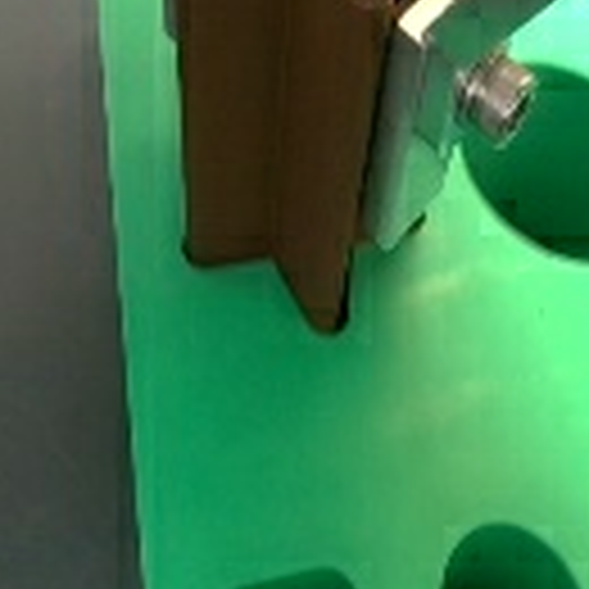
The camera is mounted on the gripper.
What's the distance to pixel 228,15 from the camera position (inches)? 4.8 in
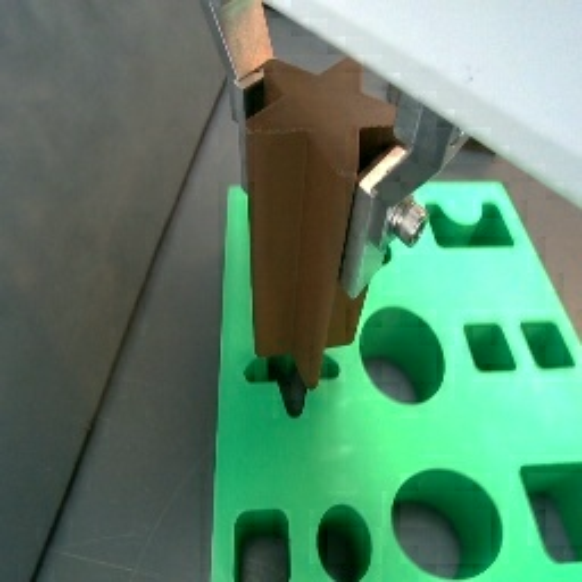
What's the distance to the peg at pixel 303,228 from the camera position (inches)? 5.9 in
